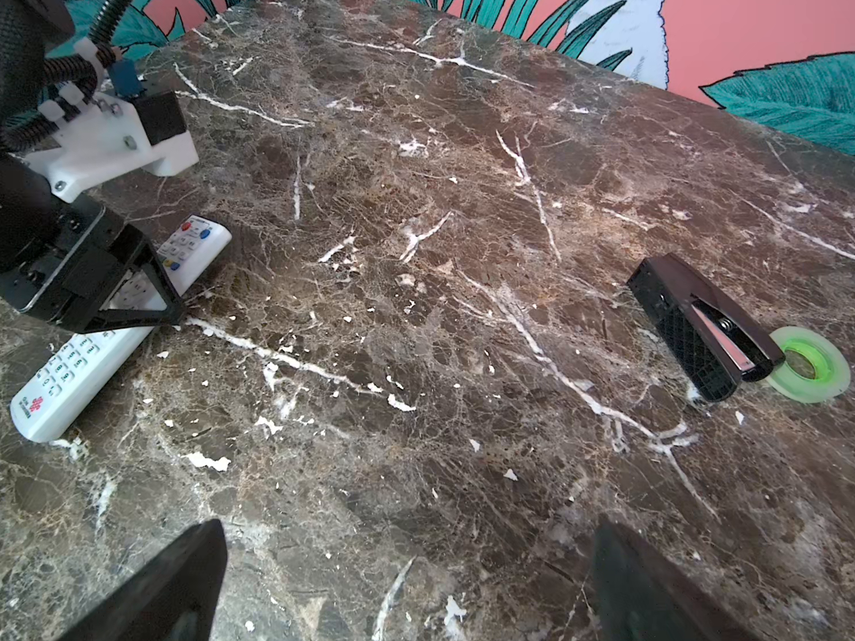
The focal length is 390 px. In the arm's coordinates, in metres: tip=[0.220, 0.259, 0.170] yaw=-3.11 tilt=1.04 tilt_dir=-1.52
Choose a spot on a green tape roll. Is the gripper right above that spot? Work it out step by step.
Green tape roll: at (805, 368)
Spot straight below the gripper: (411, 571)
Error right in the picture ≈ 0.281 m
Error up in the picture ≈ 0.112 m
Picture right, in the arm's axes = (cos(yaw), sin(yaw)) = (cos(-3.11), sin(-3.11)) = (-1.000, -0.032)
Picture up, in the arm's axes = (-sin(yaw), cos(yaw)) = (0.032, -1.000)
Move = error right × picture right + error up × picture up = 0.281 × (-1.000, -0.032) + 0.112 × (0.032, -1.000) = (-0.277, -0.121) m
New position = tip + move = (0.220, 0.259) + (-0.277, -0.121) = (-0.057, 0.138) m
Length of the move = √((-0.277)² + (-0.121)²) = 0.302 m
Lined up (within 0.02 m)? 0.302 ≥ 0.02, so no
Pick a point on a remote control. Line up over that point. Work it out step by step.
Remote control: at (66, 373)
Spot straight below the gripper: (411, 571)
Error right in the picture ≈ -0.236 m
Error up in the picture ≈ 0.111 m
Picture right, in the arm's axes = (cos(yaw), sin(yaw)) = (cos(-3.11), sin(-3.11)) = (-1.000, -0.032)
Picture up, in the arm's axes = (-sin(yaw), cos(yaw)) = (0.032, -1.000)
Move = error right × picture right + error up × picture up = -0.236 × (-1.000, -0.032) + 0.111 × (0.032, -1.000) = (0.240, -0.103) m
New position = tip + move = (0.220, 0.259) + (0.240, -0.103) = (0.460, 0.156) m
Length of the move = √(0.240² + (-0.103)²) = 0.261 m
Already lined up (within 0.02 m)? 0.261 ≥ 0.02, so no
